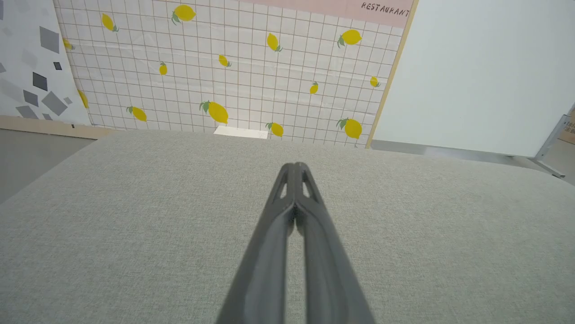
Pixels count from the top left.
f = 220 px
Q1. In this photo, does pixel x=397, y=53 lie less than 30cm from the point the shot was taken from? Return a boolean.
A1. False

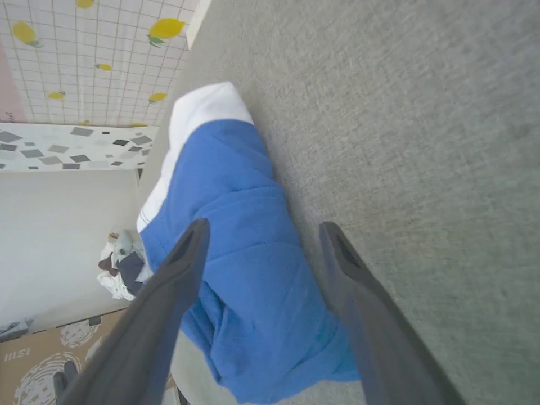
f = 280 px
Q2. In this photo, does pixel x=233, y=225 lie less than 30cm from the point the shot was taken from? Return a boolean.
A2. True

